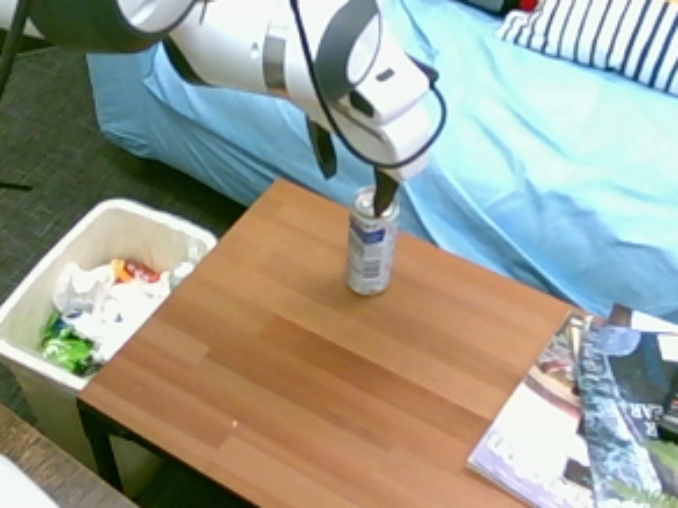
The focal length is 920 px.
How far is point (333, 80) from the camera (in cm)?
76.7
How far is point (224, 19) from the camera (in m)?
0.78
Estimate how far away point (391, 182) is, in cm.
97.8
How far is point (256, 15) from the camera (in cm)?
77.4
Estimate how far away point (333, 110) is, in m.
0.96
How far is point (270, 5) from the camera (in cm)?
77.4
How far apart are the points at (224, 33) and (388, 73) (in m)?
0.18
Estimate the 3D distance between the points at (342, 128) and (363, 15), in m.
0.20
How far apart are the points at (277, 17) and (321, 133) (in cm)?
27.4
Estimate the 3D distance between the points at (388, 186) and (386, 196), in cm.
1.5
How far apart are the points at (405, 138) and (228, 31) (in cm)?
20.9
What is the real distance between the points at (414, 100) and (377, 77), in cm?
4.1
